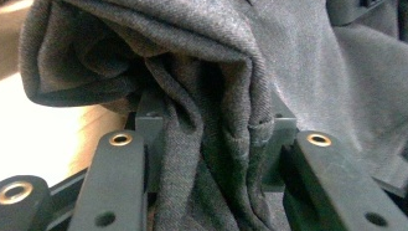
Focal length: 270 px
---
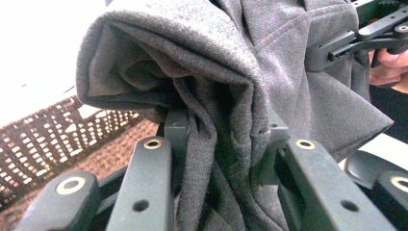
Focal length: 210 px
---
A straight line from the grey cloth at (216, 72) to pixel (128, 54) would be 3.4 centimeters long.
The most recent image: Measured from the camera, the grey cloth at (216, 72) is 6.9 centimeters away.
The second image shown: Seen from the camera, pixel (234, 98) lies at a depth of 7.6 centimeters.
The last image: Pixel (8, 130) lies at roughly 25.7 centimeters from the camera.
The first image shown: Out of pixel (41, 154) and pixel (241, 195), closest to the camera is pixel (241, 195).
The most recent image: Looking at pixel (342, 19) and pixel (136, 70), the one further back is pixel (342, 19).
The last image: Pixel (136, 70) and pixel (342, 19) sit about 17.3 centimeters from each other.
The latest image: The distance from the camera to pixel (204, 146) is 8.3 centimeters.
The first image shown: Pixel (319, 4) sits 14.0 centimeters from the camera.
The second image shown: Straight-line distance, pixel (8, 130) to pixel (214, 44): 31.4 centimeters.
